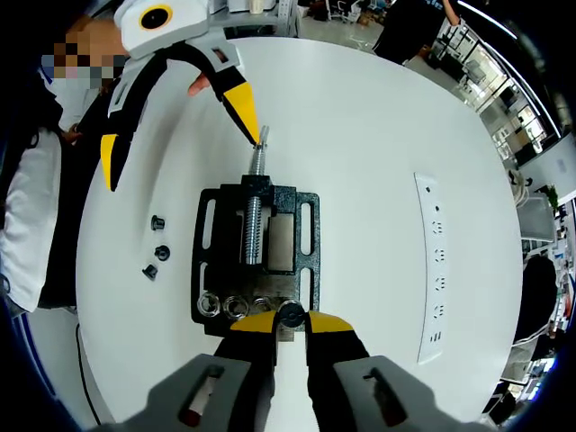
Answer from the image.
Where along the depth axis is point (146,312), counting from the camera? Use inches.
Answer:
6.5 inches
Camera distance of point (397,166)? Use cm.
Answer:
24.7 centimetres
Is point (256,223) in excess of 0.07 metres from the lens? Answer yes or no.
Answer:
yes
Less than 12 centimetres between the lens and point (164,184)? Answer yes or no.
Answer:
no
